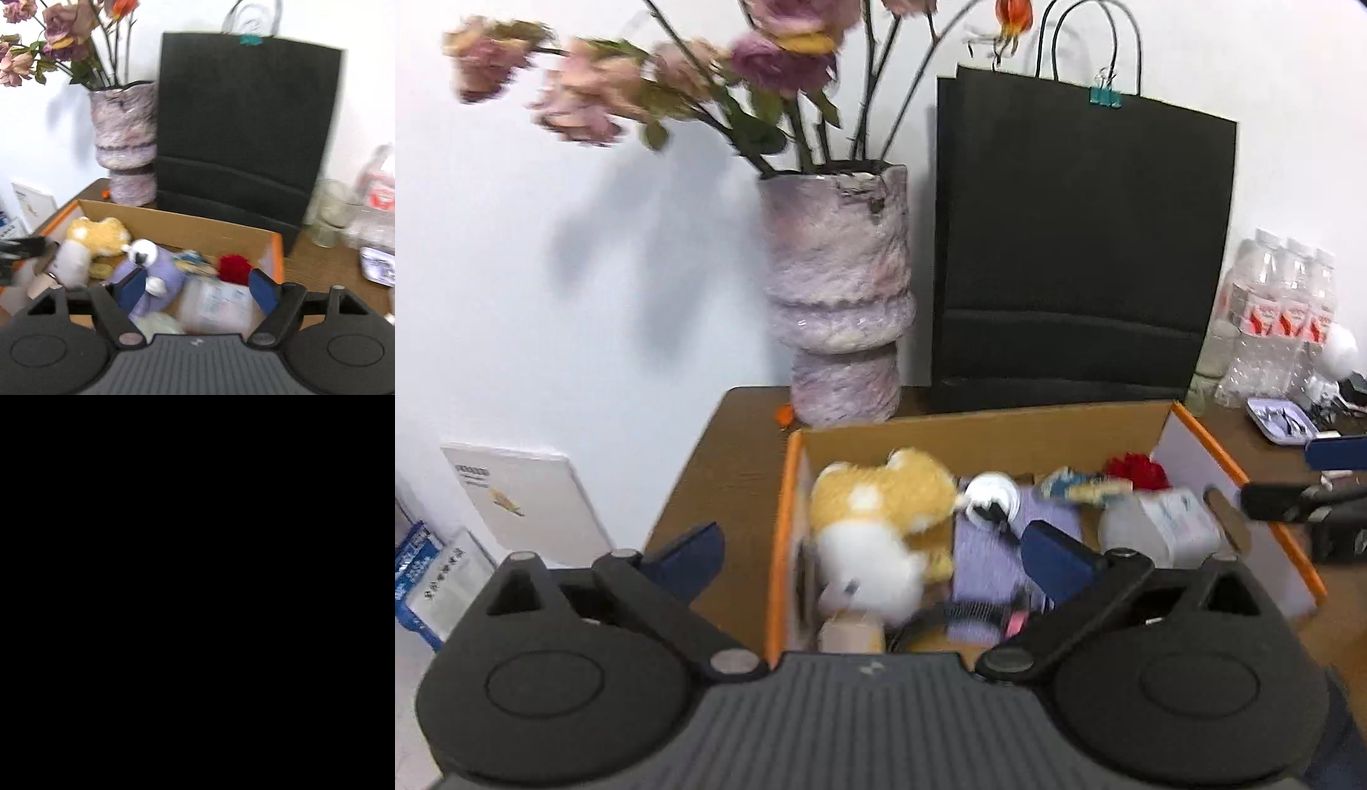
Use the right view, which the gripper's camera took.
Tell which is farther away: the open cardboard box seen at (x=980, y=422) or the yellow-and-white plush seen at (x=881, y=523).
The open cardboard box, by depth.

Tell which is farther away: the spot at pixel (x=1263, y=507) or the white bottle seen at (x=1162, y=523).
The white bottle seen at (x=1162, y=523), by depth.

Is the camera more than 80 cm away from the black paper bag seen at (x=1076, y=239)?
no

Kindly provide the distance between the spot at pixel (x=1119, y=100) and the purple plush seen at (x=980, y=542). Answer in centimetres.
36.1 cm or so.

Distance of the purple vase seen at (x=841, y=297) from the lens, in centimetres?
Roughly 35.3 cm from the viewpoint.

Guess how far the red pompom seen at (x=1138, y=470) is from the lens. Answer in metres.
I'd estimate 0.334 m.

